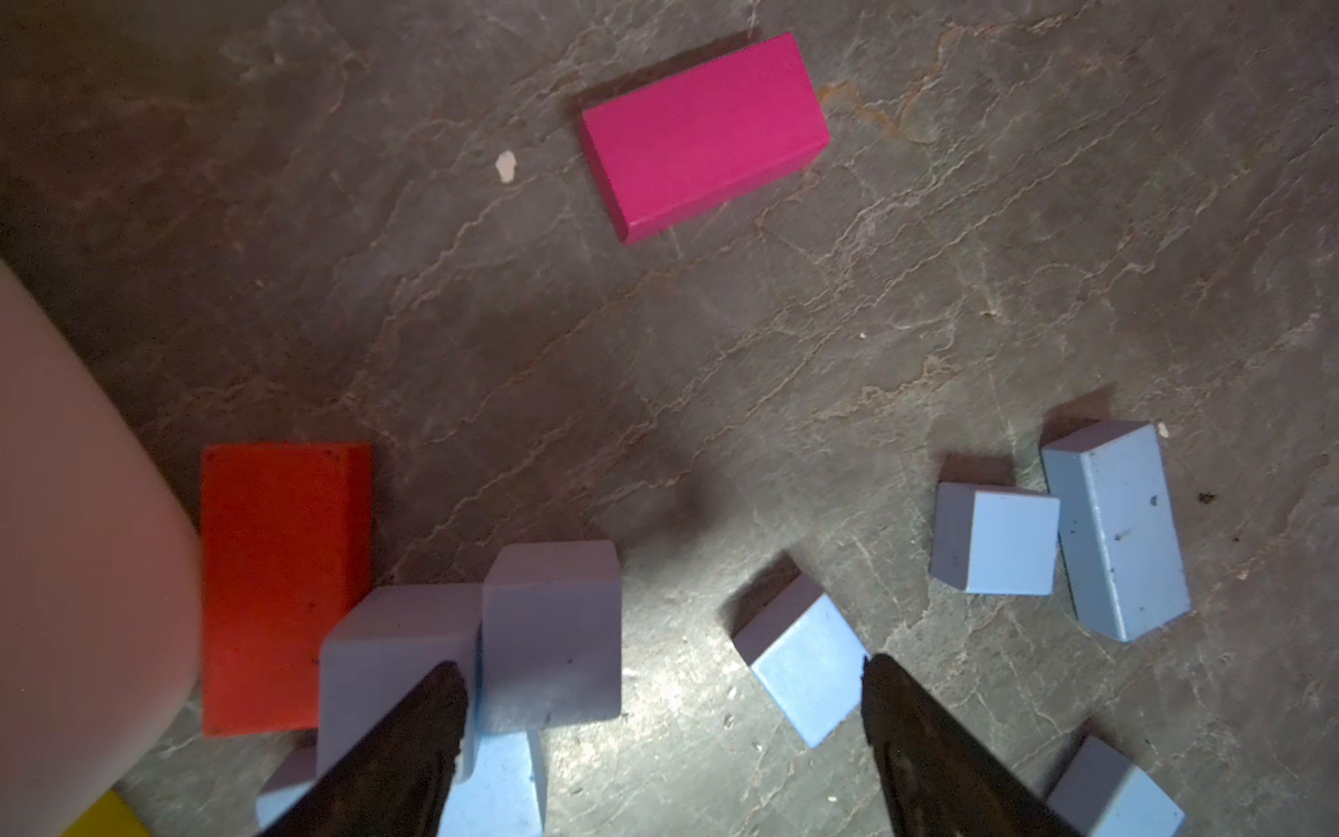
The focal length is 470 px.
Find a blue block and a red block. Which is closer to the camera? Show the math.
Blue block: at (1104, 466), depth ≈ 14.4 cm
Red block: at (286, 498), depth ≈ 10.4 cm
Depths: 10.4 < 14.4
Answer: red block
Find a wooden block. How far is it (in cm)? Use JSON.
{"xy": [997, 524], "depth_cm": 13.8}
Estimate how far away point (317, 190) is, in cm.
11.7
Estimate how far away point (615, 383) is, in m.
0.131
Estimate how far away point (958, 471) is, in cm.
15.2
